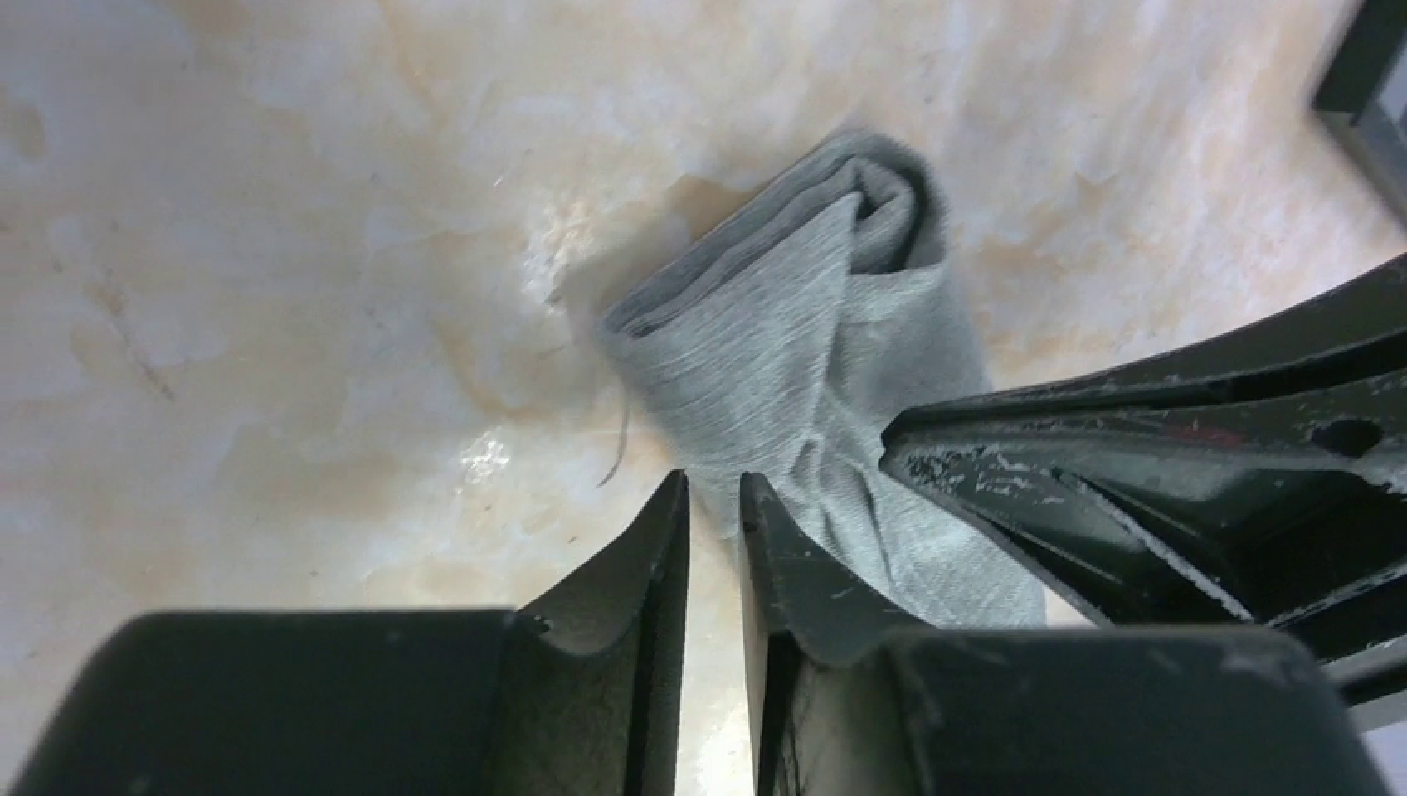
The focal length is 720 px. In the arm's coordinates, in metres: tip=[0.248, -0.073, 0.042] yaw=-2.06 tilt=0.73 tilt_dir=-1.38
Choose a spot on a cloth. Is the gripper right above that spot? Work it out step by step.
Cloth: pixel (793, 332)
Where the gripper would land: (669, 455)
Gap right in the picture ~ 0.021 m
Gap up in the picture ~ 0.031 m
Picture right, in the arm's axes = (cos(yaw), sin(yaw)) = (cos(-2.06), sin(-2.06)) = (-0.470, -0.883)
Picture up, in the arm's axes = (-sin(yaw), cos(yaw)) = (0.883, -0.470)
Move = gap right * picture right + gap up * picture up = 0.021 * (-0.470, -0.883) + 0.031 * (0.883, -0.470) = (0.018, -0.033) m
Goal = tip + move = (0.248, -0.073) + (0.018, -0.033) = (0.266, -0.106) m
Length of the move = sqrt(0.018**2 + (-0.033)**2) = 0.038 m
Lined up (within 0.02 m)? 0.038 >= 0.02, so no
